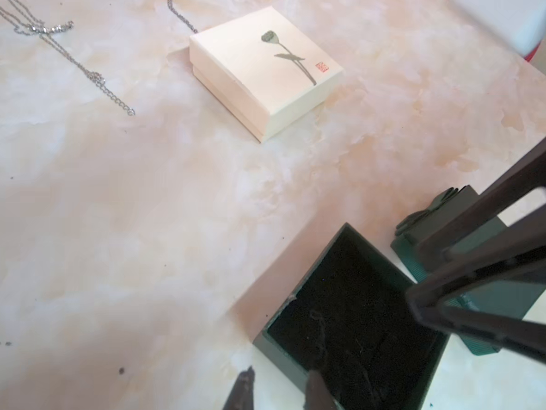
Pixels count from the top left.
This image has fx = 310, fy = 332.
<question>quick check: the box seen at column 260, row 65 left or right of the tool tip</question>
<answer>It's left for the box seen at column 260, row 65.</answer>
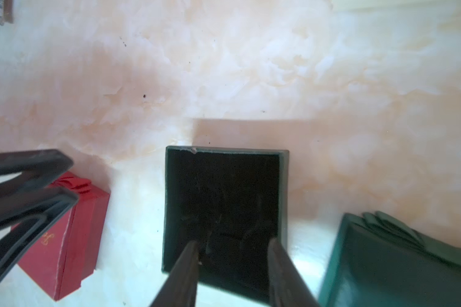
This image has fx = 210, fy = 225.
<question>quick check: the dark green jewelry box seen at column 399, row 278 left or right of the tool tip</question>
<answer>It's right for the dark green jewelry box seen at column 399, row 278.</answer>
